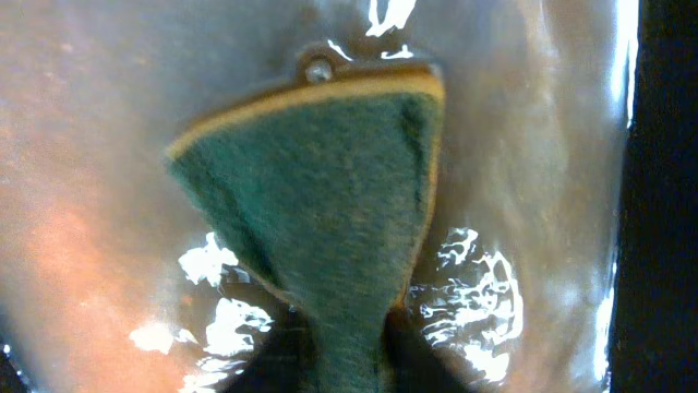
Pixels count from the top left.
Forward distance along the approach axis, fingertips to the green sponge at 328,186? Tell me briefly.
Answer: That'd be 1 centimeter.
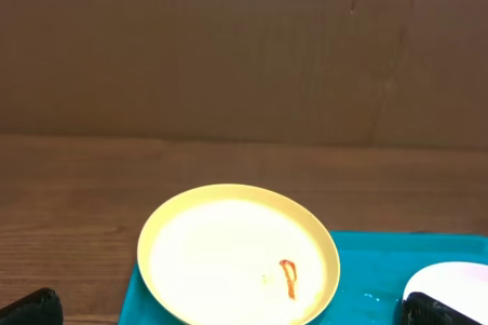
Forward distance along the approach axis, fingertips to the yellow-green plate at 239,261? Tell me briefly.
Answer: That'd be 20 centimeters.
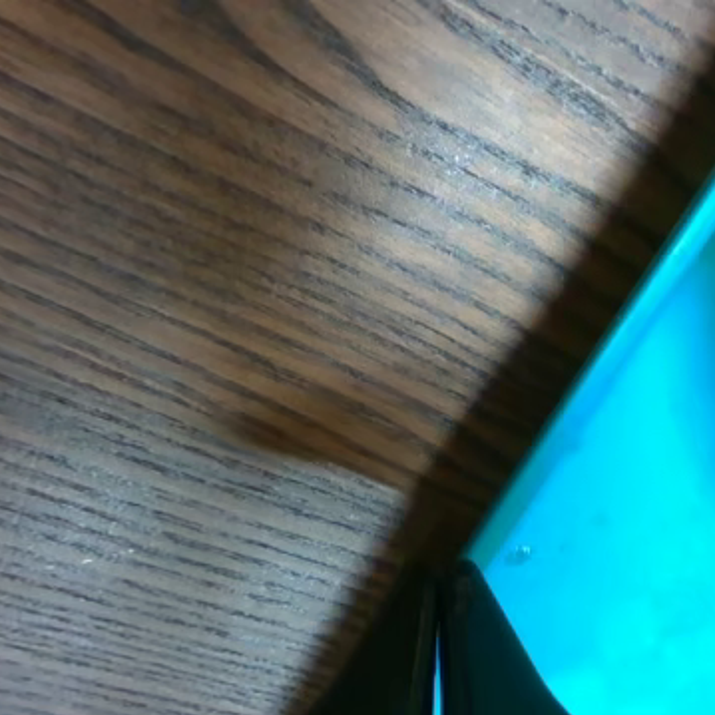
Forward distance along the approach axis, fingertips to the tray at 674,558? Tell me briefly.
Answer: That'd be 2 centimeters.
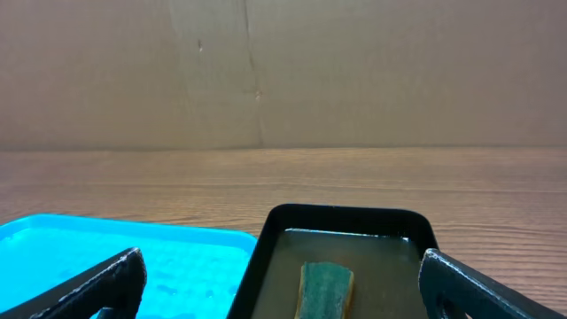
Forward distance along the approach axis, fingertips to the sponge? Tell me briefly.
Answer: That'd be 12 centimeters.
